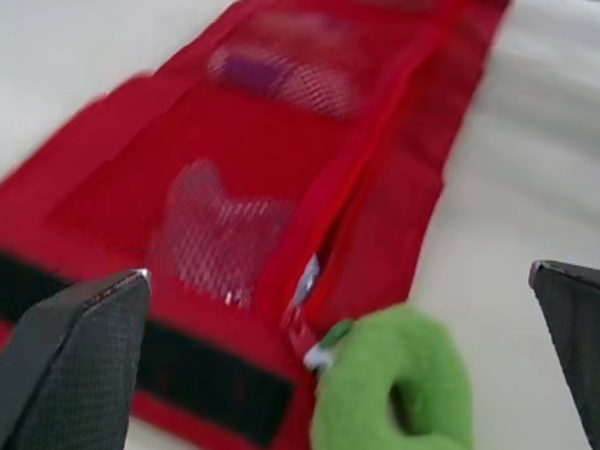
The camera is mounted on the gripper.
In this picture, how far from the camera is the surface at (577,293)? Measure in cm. 8.8 cm.
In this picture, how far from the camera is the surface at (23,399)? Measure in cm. 6.0 cm.
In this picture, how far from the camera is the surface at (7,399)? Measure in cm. 6.0 cm.
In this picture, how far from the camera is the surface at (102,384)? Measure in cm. 7.7 cm.
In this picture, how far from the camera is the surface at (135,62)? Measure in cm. 32.0 cm.
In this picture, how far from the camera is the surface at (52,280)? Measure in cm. 19.5 cm.
